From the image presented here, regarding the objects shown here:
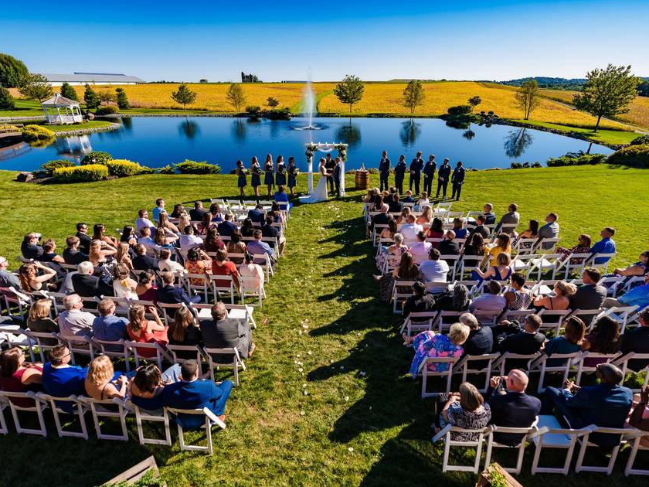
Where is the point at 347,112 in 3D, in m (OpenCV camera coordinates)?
(4.17, -24.40, 68.37)

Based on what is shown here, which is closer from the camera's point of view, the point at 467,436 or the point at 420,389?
the point at 467,436

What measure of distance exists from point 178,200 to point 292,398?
12780 mm

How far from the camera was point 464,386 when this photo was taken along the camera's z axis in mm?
4263

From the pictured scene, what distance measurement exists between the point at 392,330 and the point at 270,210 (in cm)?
581

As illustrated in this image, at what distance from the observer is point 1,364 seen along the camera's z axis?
14.9 feet

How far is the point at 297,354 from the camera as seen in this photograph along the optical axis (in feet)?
21.4

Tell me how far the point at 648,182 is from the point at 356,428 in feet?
71.5

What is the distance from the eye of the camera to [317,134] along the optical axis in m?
47.5

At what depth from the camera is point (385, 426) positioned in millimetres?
5119

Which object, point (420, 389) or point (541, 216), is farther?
point (541, 216)

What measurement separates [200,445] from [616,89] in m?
57.1

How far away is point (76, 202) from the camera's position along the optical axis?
15617 millimetres

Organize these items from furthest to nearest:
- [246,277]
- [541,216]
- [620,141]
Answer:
[620,141], [541,216], [246,277]

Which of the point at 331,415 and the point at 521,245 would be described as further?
the point at 521,245

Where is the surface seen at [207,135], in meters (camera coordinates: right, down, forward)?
(-15.12, -13.89, 46.93)

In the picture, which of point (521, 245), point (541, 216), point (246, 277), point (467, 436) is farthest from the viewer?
point (541, 216)

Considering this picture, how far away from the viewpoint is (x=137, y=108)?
244ft

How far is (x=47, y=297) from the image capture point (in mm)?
6696

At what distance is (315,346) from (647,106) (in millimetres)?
89865

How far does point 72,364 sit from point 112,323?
1428 millimetres

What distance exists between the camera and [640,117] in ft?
190

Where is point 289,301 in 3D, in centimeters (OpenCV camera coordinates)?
(-80, 130, 820)
